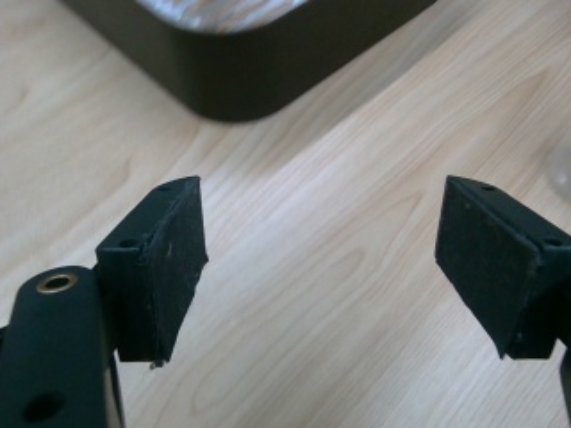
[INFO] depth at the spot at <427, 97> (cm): 25.1
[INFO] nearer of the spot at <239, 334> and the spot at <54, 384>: spot at <54, 384>
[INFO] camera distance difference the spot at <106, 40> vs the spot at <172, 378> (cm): 11.4
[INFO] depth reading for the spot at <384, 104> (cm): 24.8
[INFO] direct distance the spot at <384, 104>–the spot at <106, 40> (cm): 20.4
